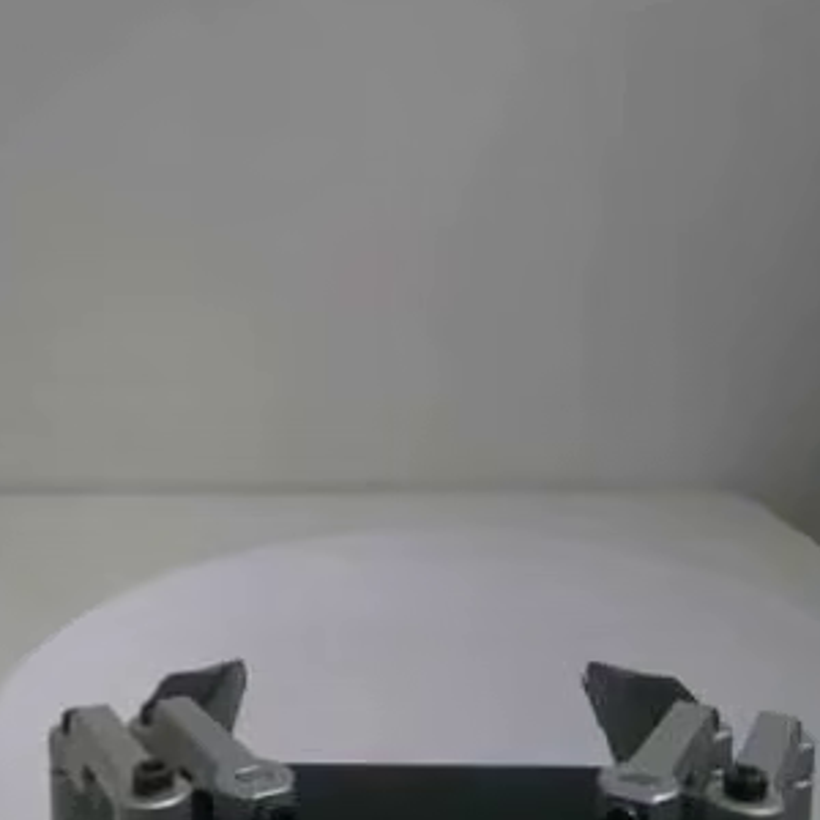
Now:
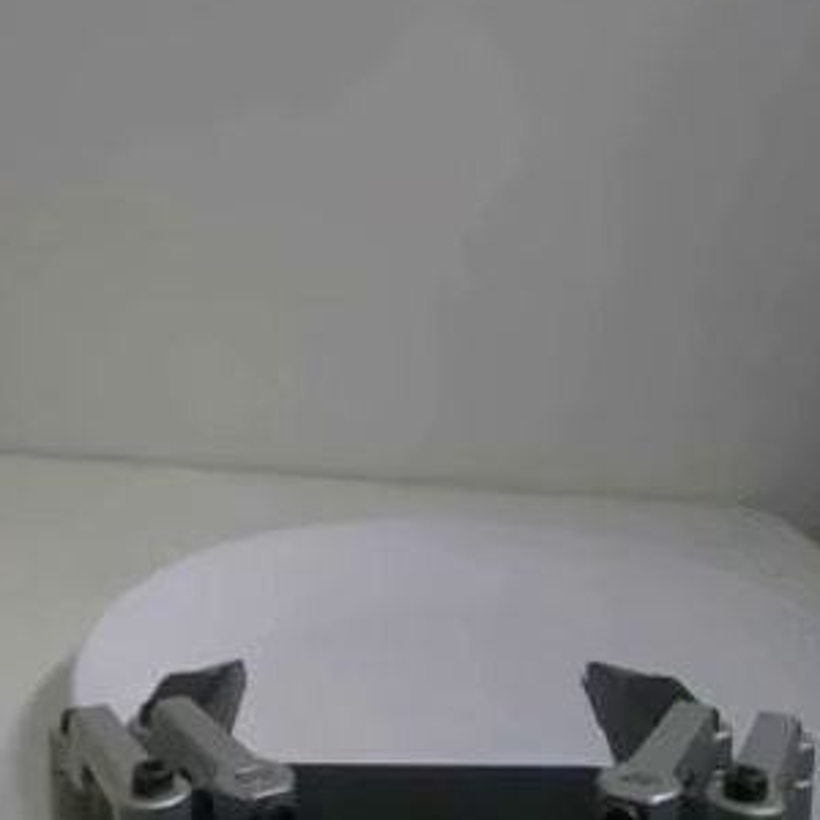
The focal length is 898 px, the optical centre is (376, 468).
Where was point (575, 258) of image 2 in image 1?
[521, 247]
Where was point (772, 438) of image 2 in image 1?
[738, 418]
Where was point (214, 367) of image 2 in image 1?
[157, 387]
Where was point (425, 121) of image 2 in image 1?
[354, 116]
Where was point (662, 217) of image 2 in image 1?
[608, 198]
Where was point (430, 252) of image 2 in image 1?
[371, 252]
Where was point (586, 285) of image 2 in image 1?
[535, 274]
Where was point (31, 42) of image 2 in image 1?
out of view
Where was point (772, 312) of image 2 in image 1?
[728, 289]
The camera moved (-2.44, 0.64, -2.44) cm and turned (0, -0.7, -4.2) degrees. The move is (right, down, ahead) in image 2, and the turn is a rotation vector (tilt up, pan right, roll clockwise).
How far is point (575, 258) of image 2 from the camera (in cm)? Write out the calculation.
Same point in image 1: (521, 247)
Lens distortion: small
Corrected for the turn = (521, 247) rotated by (0, 0.7, 4.2) degrees = (548, 258)
Disparity in x = 548 - 575 = -27 px
Pixels from centre = 548 - 376 = 172 px
Depth = (focal length * move right - pixels from centre * move ahead) / disparity = (898 * (-2.44) - 172 * (-2.44)) / (-27) = (-2191.12 - (-419.68)) / (-27) = -1771.44 / (-27) = 65.6 cm
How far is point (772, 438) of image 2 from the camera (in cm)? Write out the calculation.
Same point in image 1: (738, 418)
Lens distortion: small
Corrected for the turn = (738, 418) rotated by (0, 0.7, 4.2) degrees = (754, 445)
Disparity in x = 754 - 772 = -18 px
Pixels from centre = 754 - 376 = 378 px
Depth = (focal length * move right - pixels from centre * move ahead) / disparity = (898 * (-2.44) - 378 * (-2.44)) / (-18) = (-2191.12 - (-922.32)) / (-18) = -1268.8 / (-18) = 70.5 cm
